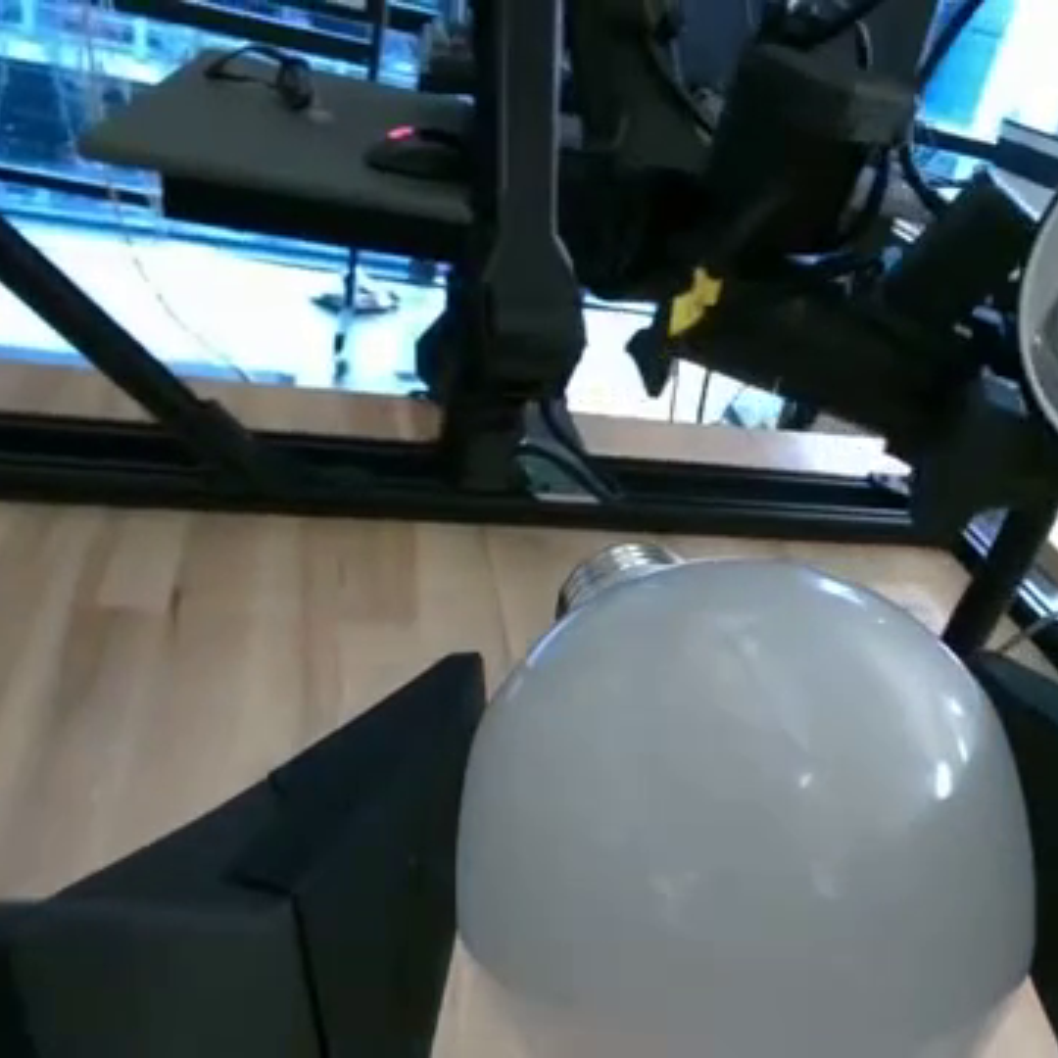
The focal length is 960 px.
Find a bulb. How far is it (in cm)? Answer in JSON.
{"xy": [747, 847], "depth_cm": 8.1}
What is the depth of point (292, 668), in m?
0.465
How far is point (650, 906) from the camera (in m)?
0.081
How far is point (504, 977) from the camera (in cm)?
8.7
